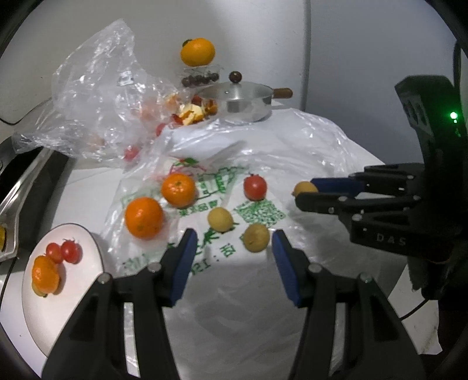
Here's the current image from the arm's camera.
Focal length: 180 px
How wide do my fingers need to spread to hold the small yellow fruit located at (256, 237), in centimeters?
I'd say 2.7 cm.
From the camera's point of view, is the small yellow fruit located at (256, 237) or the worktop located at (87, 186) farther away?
The worktop, by depth.
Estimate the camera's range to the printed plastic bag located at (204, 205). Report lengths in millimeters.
I'd estimate 212 mm.
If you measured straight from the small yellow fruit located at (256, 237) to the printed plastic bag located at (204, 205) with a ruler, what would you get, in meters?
About 0.082 m apart.
